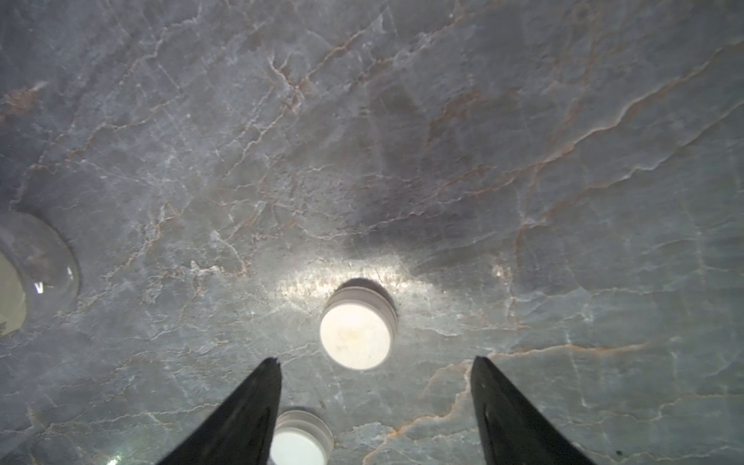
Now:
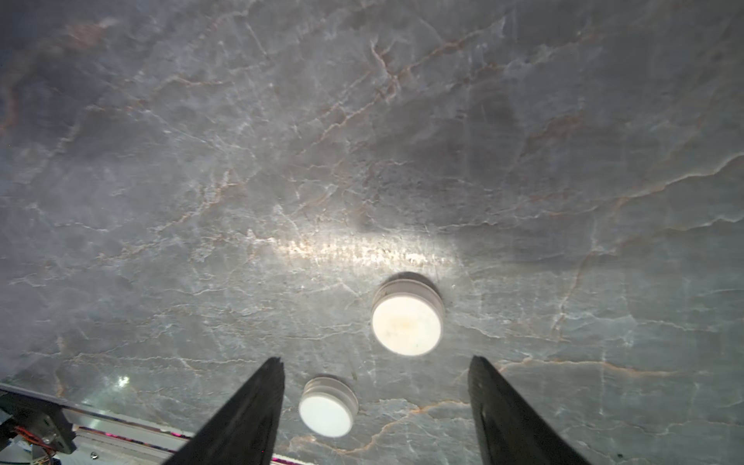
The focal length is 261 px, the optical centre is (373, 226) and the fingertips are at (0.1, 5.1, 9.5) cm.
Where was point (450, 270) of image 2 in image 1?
[390, 269]
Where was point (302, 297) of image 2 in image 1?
[254, 323]
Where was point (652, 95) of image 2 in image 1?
[534, 60]
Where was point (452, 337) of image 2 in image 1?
[409, 343]
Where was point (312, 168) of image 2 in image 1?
[239, 188]
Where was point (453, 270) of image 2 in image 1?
[394, 269]
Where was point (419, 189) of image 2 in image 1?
[342, 191]
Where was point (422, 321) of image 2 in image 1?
[369, 328]
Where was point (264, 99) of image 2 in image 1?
[185, 130]
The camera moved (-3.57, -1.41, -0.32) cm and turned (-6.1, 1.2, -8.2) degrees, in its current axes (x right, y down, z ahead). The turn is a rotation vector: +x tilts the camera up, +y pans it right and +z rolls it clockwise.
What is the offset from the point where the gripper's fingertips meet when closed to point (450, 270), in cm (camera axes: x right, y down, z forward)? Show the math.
Match in image 1: (390, 269)
Lens distortion: small
Corrected for the turn = (390, 269) rotated by (6.1, -1.2, 8.2) degrees = (380, 242)
Parallax in x = 380 - 450 = -70 px
Pixels from centre = 380 - 373 = 7 px
Depth = (focal length · move right - pixels from centre · move ahead) / parallax = (261 · (-3.57) - 7 · (-0.32)) / (-70) = (-931.77 - (-2.24)) / (-70) = -929.53 / (-70) = 13.3 cm
Right of the camera = (x - centre x) · depth / focal length = (450 - 373) · 13.3 / 261 = 3.9 cm
Down from the camera = (y - centre y) · depth / focal length = (270 - 226) · 13.3 / 261 = 2.2 cm
Offset = (right, down, depth) - fingertips = (3.9, 2.2, 13.3) - (0.1, 5.1, 9.5) = (3.8, -2.9, 3.8) cm
If I closed now, would that point be between the fingertips? no
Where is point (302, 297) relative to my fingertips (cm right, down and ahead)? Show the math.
Match in image 1: (254, 323)
Lens distortion: small
Corrected for the turn = (254, 323) rotated by (6.1, -1.2, 8.2) degrees = (241, 276)
Parallax in x = 241 - 302 = -61 px
Pixels from centre = 241 - 373 = -132 px
Depth = (focal length · move right - pixels from centre · move ahead) / parallax = (261 · (-3.57) - (-132) · (-0.32)) / (-61) = (-931.77 - 42.24) / (-61) = -974.01 / (-61) = 16.0 cm
Right of the camera ≈ -4.4 cm
Down from the camera ≈ 4.1 cm
Offset = (right, down, depth) - fingertips = (-4.4, 4.1, 16.0) - (0.1, 5.1, 9.5) = (-4.5, -1.0, 6.5) cm
If I closed now, would that point be between the fingertips? no
